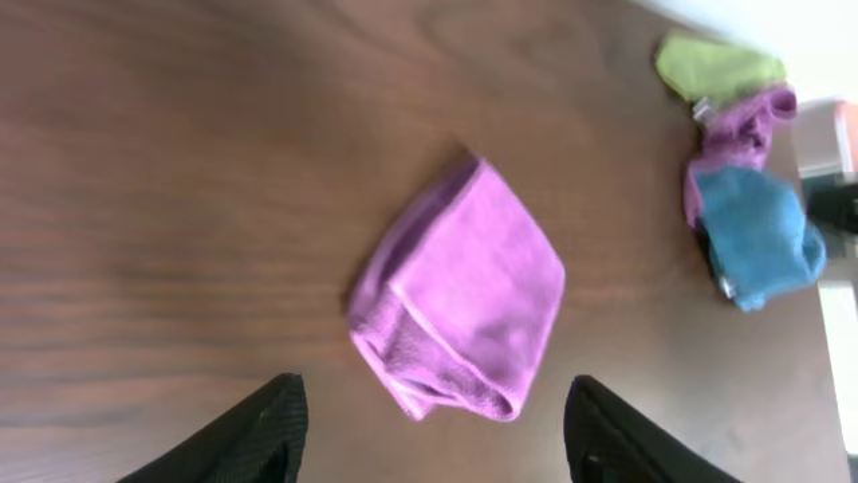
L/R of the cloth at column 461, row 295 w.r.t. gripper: Right
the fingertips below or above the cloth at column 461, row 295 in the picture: Below
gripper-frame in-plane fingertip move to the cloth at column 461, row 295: Right: 19 millimeters, down: 81 millimeters
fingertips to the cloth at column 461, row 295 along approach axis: 164 millimeters
